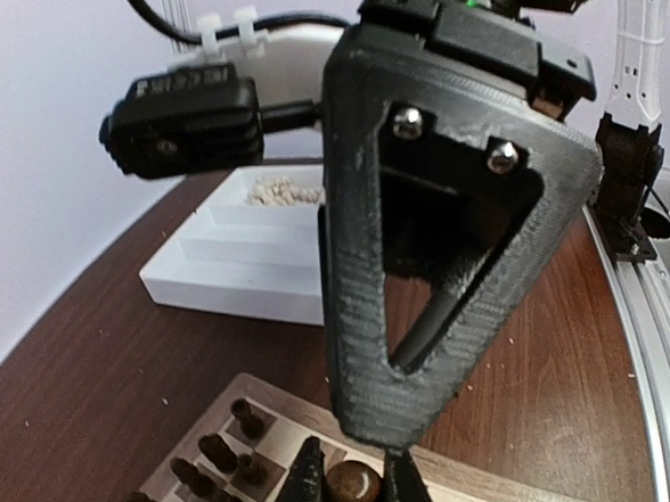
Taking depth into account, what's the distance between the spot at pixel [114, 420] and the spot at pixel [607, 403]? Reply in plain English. Around 43.2 centimetres.
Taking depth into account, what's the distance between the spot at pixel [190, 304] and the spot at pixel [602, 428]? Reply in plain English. Around 41.4 centimetres.
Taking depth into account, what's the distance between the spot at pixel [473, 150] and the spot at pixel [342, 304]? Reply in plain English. Around 4.2 centimetres.
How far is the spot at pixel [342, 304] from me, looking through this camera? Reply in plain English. That's 7.3 centimetres.
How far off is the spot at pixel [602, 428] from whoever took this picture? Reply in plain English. The camera is 22.5 centimetres from the spot at pixel [602, 428].
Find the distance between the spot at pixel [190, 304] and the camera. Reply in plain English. Around 40.2 centimetres.
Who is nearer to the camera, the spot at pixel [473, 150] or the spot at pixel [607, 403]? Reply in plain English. The spot at pixel [473, 150] is closest.
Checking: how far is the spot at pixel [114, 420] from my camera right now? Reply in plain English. It's 29.3 centimetres away.
